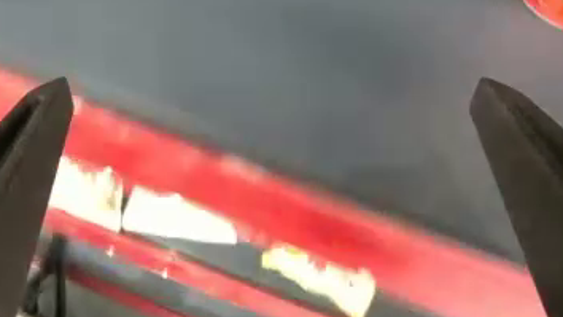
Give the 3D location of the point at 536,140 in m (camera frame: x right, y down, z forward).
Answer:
(0.049, -0.004, 0.106)

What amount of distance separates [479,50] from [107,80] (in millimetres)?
192

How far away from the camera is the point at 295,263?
0.642 meters

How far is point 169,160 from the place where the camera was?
9.45 inches

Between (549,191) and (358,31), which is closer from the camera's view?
(549,191)

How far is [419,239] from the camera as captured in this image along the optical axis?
24.2cm

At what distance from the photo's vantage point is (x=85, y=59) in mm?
249

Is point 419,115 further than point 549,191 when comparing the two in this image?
Yes

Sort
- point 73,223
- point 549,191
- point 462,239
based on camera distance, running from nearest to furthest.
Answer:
1. point 549,191
2. point 462,239
3. point 73,223

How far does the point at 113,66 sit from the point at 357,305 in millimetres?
479

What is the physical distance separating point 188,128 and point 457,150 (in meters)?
0.128

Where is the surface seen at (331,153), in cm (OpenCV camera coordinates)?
(2.3, -0.3, 24.9)

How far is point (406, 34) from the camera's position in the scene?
27.9cm

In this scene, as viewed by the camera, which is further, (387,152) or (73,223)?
(73,223)

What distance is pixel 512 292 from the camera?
24.2cm

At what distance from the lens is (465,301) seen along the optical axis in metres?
0.250

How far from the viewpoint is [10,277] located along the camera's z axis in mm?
89

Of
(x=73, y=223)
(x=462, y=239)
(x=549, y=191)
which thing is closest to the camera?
(x=549, y=191)

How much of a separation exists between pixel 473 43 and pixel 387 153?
0.272 ft

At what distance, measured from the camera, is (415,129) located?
26.0 centimetres

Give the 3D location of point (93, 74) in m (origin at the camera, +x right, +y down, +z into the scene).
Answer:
(-0.092, -0.041, 0.246)

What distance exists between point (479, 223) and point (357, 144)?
0.064m

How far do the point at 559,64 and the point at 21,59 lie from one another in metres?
0.276
